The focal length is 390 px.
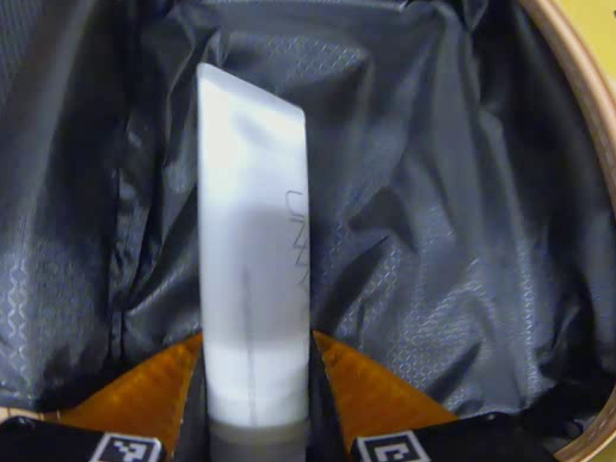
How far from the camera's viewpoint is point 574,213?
0.141 m

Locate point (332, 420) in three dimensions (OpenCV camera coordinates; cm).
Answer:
(0.8, 5.7, 8.8)

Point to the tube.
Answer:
(252, 250)

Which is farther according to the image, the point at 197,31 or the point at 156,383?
the point at 197,31

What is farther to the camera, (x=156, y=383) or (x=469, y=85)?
(x=469, y=85)

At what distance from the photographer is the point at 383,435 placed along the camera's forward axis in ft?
0.258

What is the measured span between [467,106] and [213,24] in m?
0.137

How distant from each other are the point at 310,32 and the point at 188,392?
0.178 metres

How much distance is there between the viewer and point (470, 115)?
0.566 feet

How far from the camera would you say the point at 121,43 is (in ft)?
0.410

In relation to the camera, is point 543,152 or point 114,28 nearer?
point 114,28

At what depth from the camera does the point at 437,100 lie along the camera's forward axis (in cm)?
17.0

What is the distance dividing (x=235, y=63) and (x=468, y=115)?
0.119 metres

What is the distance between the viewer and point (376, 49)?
0.546 ft

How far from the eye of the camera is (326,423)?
0.088 metres

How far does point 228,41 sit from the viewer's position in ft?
0.499

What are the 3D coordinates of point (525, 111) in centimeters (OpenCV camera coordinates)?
(11.1, -6.2, 15.8)

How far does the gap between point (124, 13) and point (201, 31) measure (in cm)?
4.0
